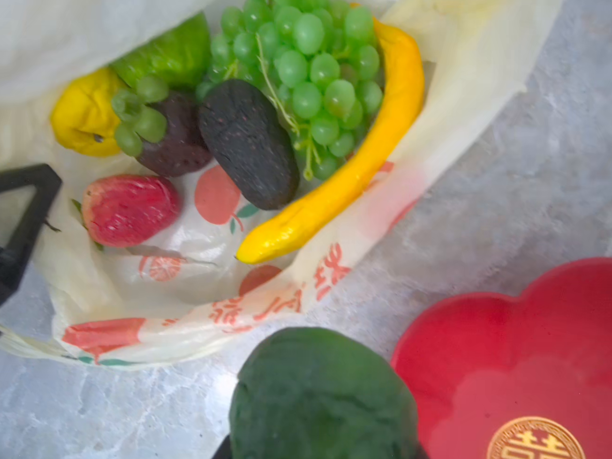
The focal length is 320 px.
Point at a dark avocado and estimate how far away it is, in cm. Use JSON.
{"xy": [245, 137], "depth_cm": 20.2}
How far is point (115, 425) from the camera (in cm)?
27.4
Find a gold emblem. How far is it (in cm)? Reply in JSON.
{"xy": [536, 455], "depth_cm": 21.4}
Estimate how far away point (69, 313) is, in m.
0.21
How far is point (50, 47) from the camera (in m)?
0.16
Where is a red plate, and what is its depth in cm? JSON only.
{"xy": [605, 409], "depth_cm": 20.6}
